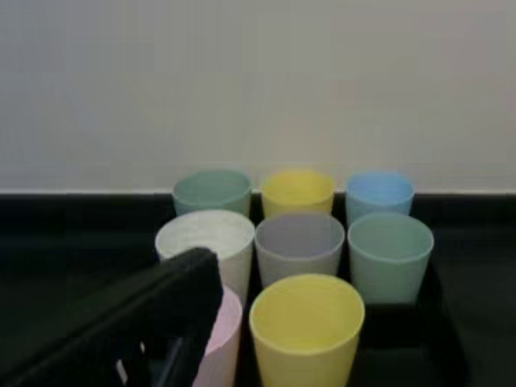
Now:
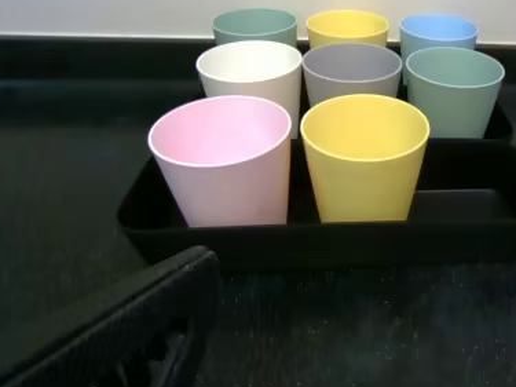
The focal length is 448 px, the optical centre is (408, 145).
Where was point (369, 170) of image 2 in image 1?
[310, 364]
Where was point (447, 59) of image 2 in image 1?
[385, 227]
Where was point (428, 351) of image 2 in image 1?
out of view
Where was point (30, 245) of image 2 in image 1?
out of view
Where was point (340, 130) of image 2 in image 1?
[285, 318]
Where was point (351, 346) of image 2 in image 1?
out of view
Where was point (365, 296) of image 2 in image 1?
out of view
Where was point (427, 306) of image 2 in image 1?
out of view
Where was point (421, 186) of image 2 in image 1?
[362, 350]
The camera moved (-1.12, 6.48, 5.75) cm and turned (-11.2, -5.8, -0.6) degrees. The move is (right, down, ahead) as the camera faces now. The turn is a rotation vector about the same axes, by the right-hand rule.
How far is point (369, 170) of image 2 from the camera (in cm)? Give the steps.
Same point in image 1: (310, 364)
Lens distortion: small
Without the rotation = (310, 364) rotated by (11.2, 5.8, 0.6) degrees = (360, 261)
Shift in y = 261 − 170 = 91 px
Pixels from centre = 261 − 145 = 116 px
Depth = (focal length × move down − pixels from centre × move ahead) ÷ shift = (448 × 6.48 − 116 × 5.75) ÷ 91 = (2903.04 − 667) ÷ 91 = 2236.04 ÷ 91 = 24.6 cm
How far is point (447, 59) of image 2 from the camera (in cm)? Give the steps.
Same point in image 1: (385, 227)
Lens distortion: small
Without the rotation = (385, 227) rotated by (11.2, 5.8, 0.6) degrees = (430, 138)
Shift in y = 138 − 59 = 79 px
Pixels from centre = 138 − 145 = -7 px
Depth = (focal length × move down − pixels from centre × move ahead) ÷ shift = (448 × 6.48 − (-7) × 5.75) ÷ 79 = (2903.04 − (-40.25)) ÷ 79 = 2943.29 ÷ 79 = 37.3 cm
